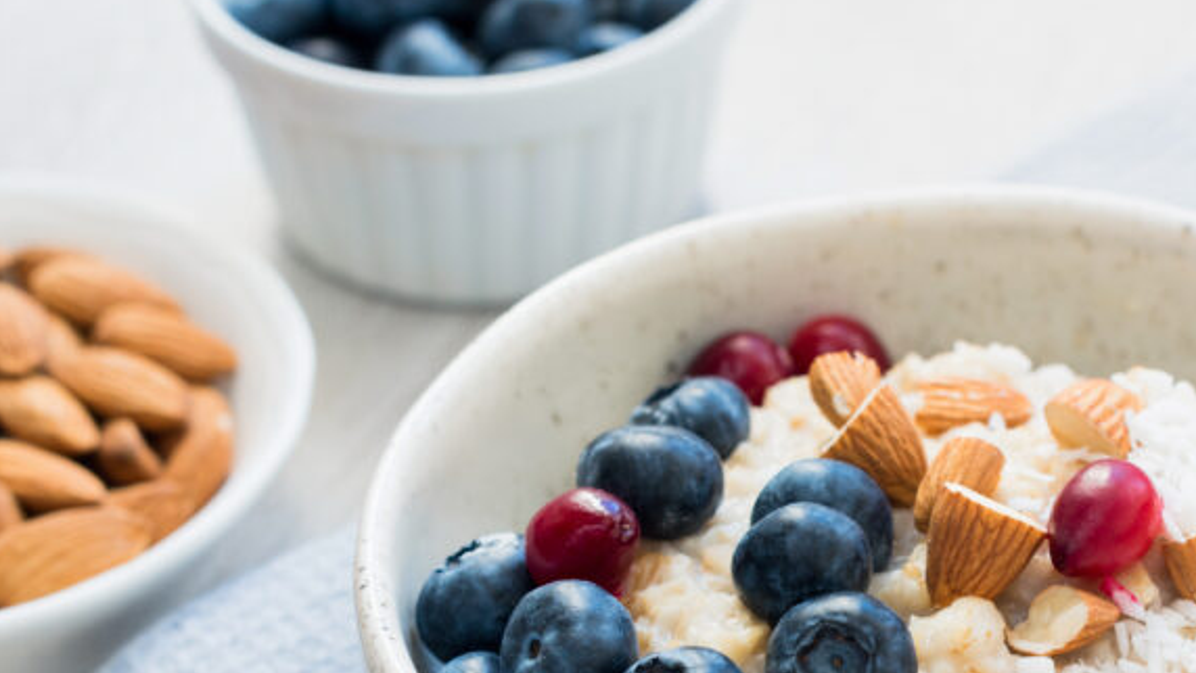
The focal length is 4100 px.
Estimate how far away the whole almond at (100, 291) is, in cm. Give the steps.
Opposite edges: (39, 258), (182, 314)
True size ≈ 2.4 cm
Size in the image = √((182 - 39)² + (314 - 258)²) = 154 px
Distance from the camera = focal length × true size / size in the image = 4100 × 2.4 / 154 = 63.9 cm
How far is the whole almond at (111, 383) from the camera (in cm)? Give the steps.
Opposite edges: (48, 363), (188, 410)
True size ≈ 2.2 cm
Size in the image = √((188 - 48)² + (410 - 363)²) = 148 px
Distance from the camera = focal length × true size / size in the image = 4100 × 2.2 / 148 = 60.9 cm
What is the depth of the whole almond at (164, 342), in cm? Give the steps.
Opposite edges: (101, 314), (236, 369)
True size ≈ 2.2 cm
Size in the image = √((236 - 101)² + (369 - 314)²) = 146 px
Distance from the camera = focal length × true size / size in the image = 4100 × 2.2 / 146 = 61.8 cm
